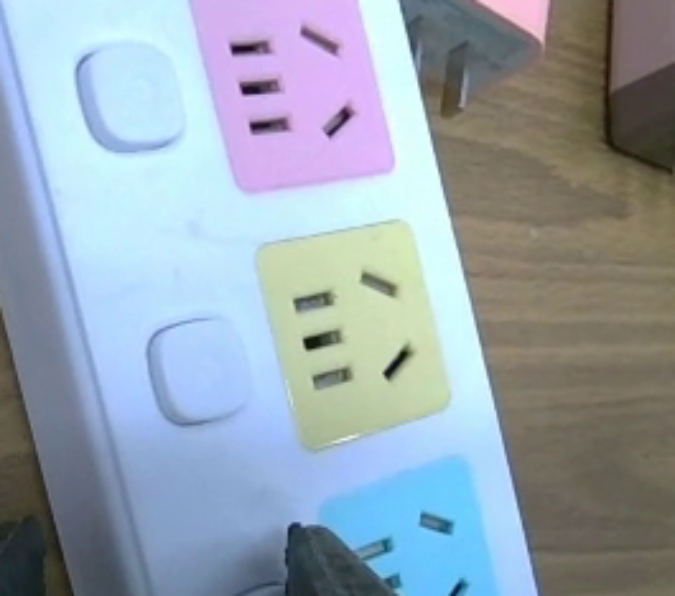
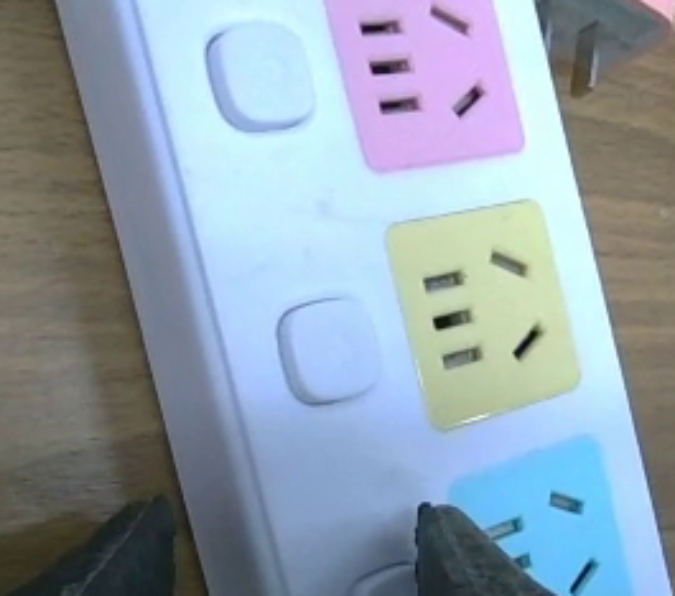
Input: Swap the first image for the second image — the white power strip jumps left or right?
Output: right
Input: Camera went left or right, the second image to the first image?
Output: right
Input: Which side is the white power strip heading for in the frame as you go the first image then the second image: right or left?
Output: right
